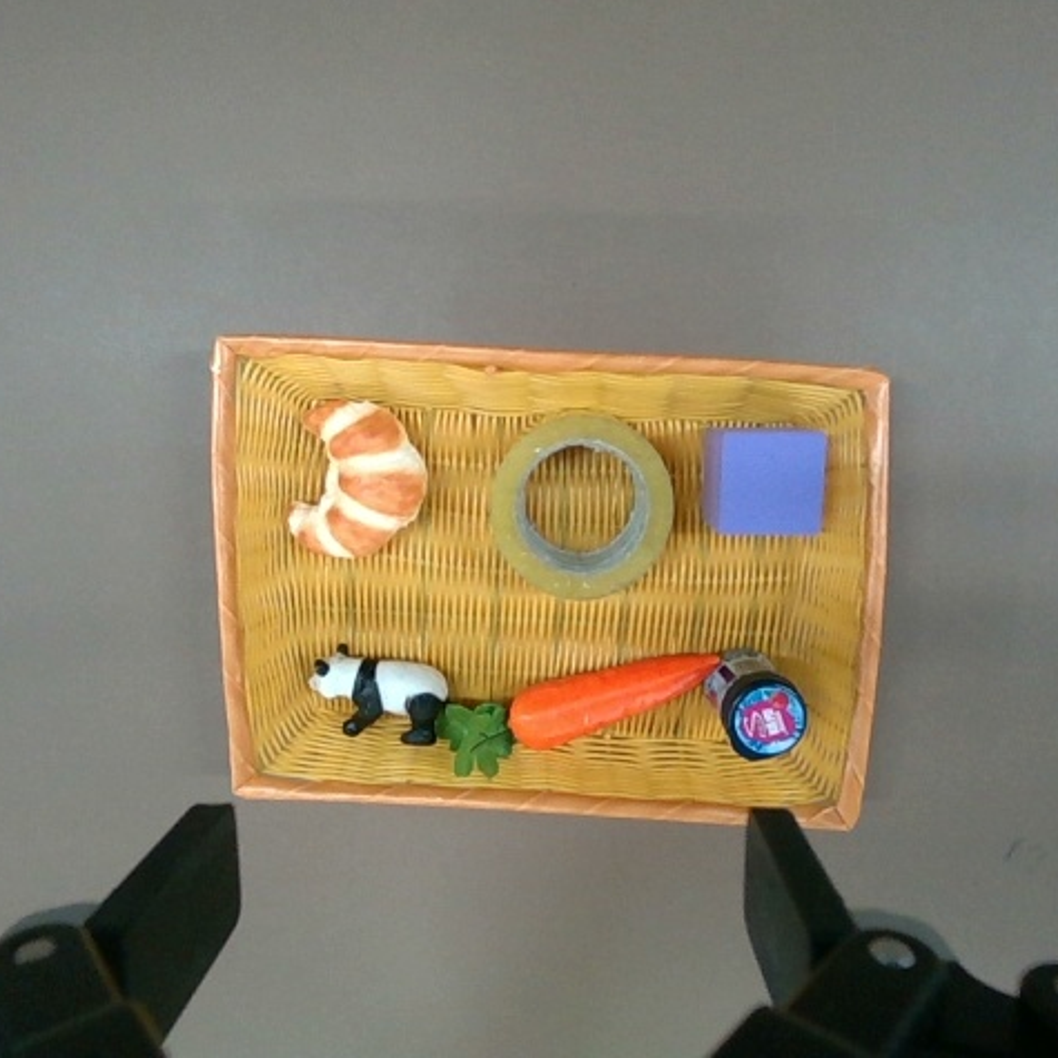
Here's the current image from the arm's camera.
Should I tell a person facing the camera to turn to their left from the small bottle located at (758, 702) to find the toy carrot located at (555, 711)?
=> no
From the camera's view, is it untrue that the tape located at (571, 573) is not to the left of the purple cube located at (765, 477)?
=> yes
